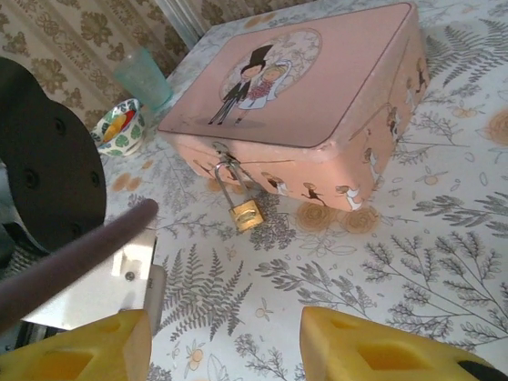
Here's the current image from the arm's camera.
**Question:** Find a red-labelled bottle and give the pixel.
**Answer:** I don't see any red-labelled bottle in this image.

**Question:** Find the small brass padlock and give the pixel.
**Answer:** (247, 212)

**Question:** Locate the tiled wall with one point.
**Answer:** I can't spot any tiled wall.

